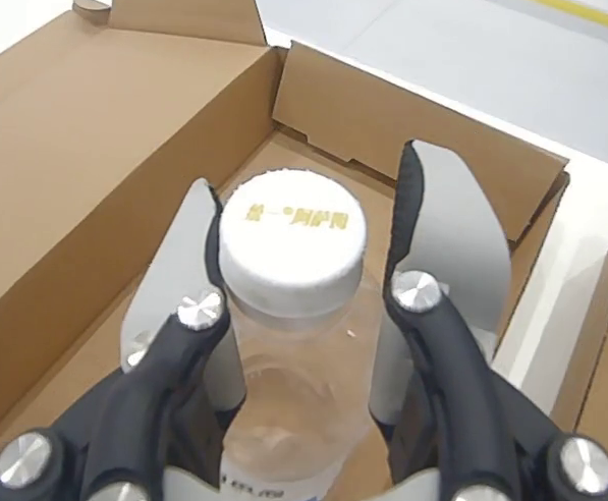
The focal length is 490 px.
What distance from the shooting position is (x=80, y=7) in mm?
446

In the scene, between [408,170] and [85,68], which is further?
[85,68]

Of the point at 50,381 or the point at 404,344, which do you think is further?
the point at 50,381

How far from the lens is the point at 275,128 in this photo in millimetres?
387

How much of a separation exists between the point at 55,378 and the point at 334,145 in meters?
0.236

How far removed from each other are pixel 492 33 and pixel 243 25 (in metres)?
1.666

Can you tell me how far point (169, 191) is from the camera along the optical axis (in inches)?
12.47

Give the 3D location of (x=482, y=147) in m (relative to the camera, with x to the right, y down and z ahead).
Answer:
(0.114, -0.065, 0.304)

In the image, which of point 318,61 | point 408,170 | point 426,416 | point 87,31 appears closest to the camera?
point 426,416

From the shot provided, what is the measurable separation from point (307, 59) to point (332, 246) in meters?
0.270

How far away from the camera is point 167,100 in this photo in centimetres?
32.4

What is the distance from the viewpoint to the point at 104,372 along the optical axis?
0.294 m

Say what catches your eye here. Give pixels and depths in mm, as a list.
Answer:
- blue-and-white label (274, 495): 153 mm

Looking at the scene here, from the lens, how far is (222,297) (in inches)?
3.68

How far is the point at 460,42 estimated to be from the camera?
5.471 ft

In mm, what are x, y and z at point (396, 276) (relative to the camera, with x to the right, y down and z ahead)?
(18, 5, 93)

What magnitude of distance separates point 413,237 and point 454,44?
70.87 inches

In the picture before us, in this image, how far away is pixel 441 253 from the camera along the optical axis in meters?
0.097
